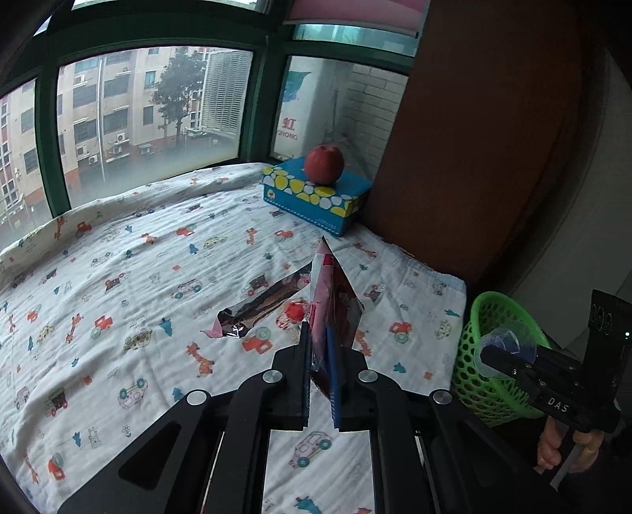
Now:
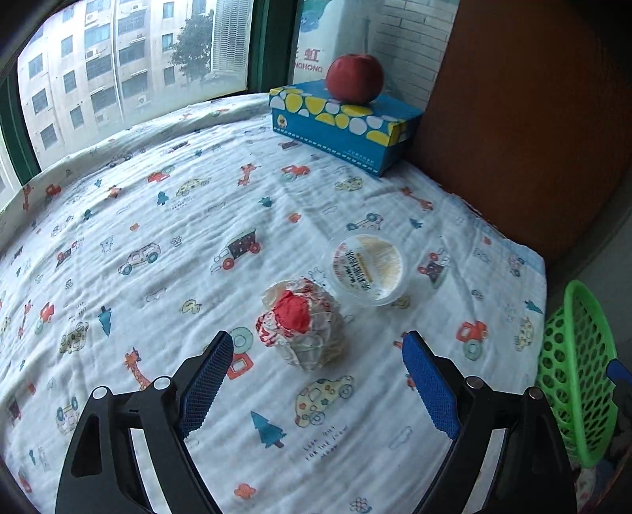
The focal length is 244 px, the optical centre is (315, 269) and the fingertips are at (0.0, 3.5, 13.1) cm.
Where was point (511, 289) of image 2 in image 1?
[433, 303]
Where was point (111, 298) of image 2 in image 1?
[169, 313]
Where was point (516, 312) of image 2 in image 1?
[437, 317]
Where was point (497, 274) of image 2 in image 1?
[422, 295]
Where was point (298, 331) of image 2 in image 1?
[300, 321]
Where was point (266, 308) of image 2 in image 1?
[279, 313]
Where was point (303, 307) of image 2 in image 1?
[301, 309]
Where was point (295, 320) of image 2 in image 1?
[298, 315]
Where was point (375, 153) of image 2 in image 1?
[336, 221]
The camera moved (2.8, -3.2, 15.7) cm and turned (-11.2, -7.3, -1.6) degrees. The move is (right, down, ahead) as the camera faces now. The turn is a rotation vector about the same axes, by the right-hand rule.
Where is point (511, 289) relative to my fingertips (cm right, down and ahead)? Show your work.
Same point in image 1: (433, 303)
Lens distortion: too large to triangulate
Depth by eye ≈ 22.3 cm
Right of the camera ≈ 23.8 cm
Down from the camera ≈ 2.5 cm
Offset = (right, down, depth) - fingertips = (23.8, 2.5, 22.3) - (0.0, 3.5, 13.1) = (23.8, -1.0, 9.2) cm
Between the fingers? no
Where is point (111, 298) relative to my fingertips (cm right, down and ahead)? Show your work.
Same point in image 1: (169, 313)
Lens distortion: too large to triangulate
Depth by eye ≈ 17.2 cm
Right of the camera ≈ -19.7 cm
Down from the camera ≈ 2.8 cm
Offset = (right, down, depth) - fingertips = (-19.7, 2.8, 17.2) - (0.0, 3.5, 13.1) = (-19.7, -0.7, 4.1) cm
Between the fingers? no
